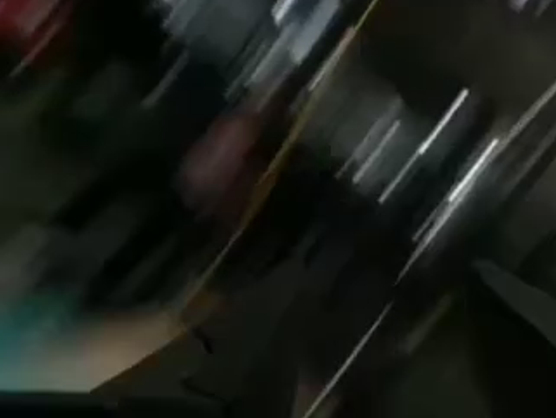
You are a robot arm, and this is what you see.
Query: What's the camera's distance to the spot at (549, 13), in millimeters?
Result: 2599 millimeters.
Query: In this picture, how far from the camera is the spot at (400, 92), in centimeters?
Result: 266.8 centimeters.
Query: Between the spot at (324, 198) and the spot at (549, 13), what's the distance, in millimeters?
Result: 1440 millimeters.
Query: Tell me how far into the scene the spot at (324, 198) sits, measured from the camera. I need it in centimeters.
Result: 260.9 centimeters.
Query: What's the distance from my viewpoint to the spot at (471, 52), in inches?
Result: 104.3 inches.
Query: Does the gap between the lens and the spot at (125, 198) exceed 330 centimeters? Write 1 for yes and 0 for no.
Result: 0
